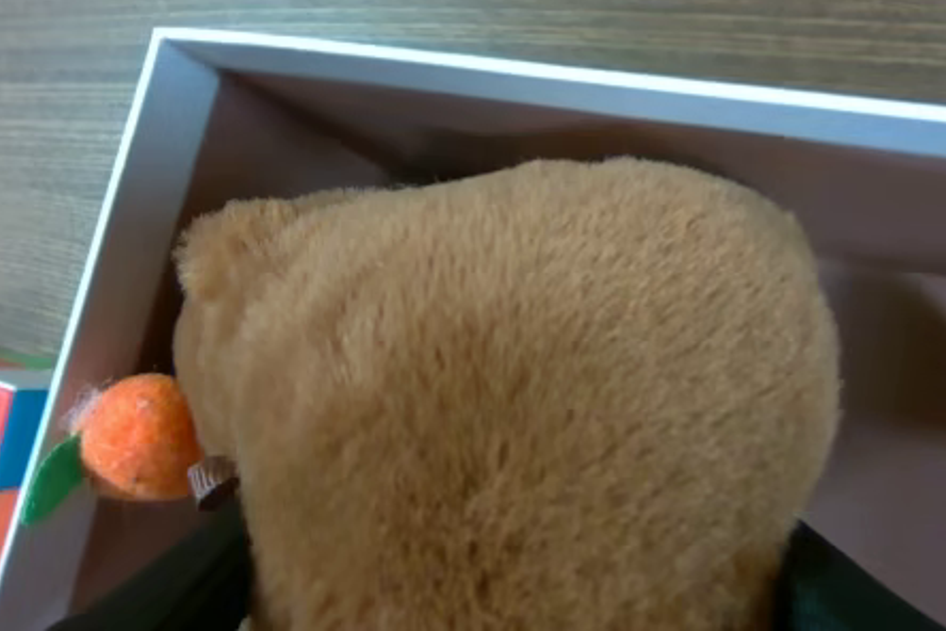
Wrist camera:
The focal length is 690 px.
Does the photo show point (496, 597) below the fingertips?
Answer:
yes
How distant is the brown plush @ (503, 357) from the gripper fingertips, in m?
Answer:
around 0.035 m
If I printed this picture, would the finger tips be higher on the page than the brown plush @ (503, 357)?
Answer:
no
